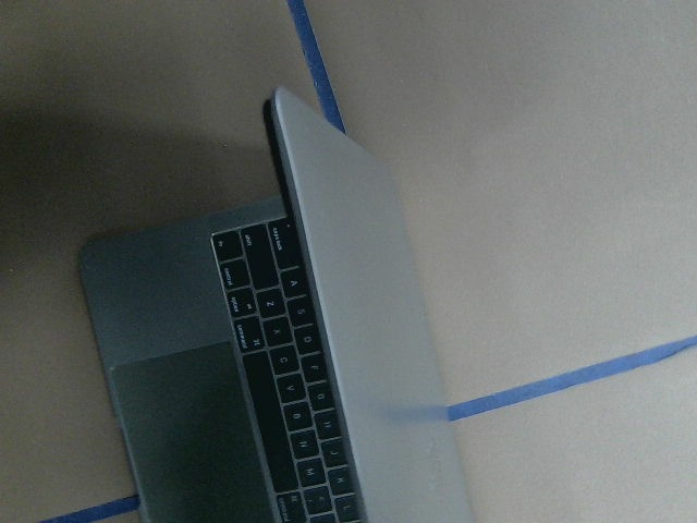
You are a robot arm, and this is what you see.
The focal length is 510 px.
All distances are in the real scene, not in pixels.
**Question:** Next, the distance between pixel (672, 129) and pixel (352, 124). A rough figure will do.
**Answer:** Just about 20 cm.

**Question:** How far off is pixel (505, 416) from pixel (105, 133)? A rough figure will do.
**Answer:** It's about 33 cm.

**Question:** what depth is pixel (613, 64) at
A rough figure will do.
**Answer:** Close to 32 cm.

